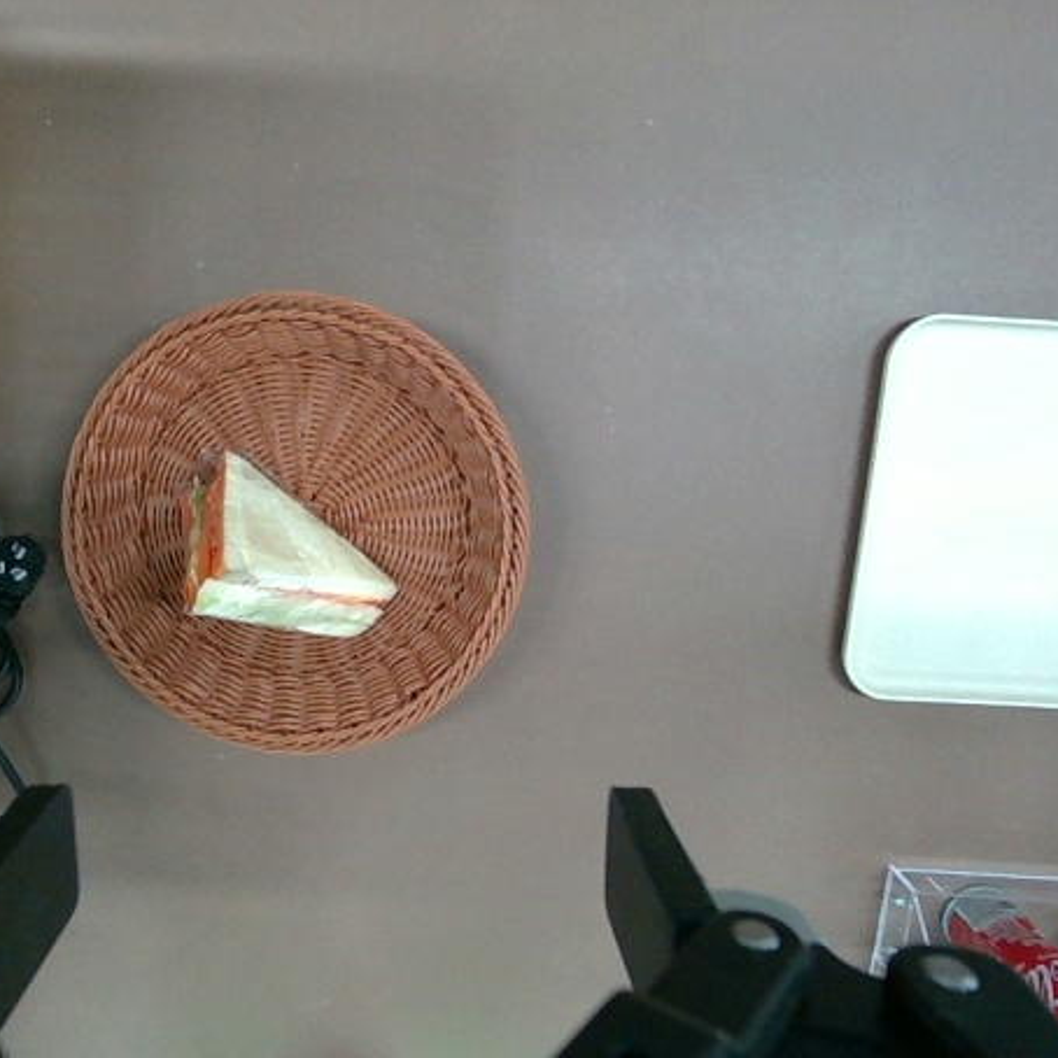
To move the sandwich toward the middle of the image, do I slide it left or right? right
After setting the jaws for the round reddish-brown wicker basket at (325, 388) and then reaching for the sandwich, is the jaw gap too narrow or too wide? too wide
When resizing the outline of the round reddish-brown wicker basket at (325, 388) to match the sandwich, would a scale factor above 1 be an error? yes
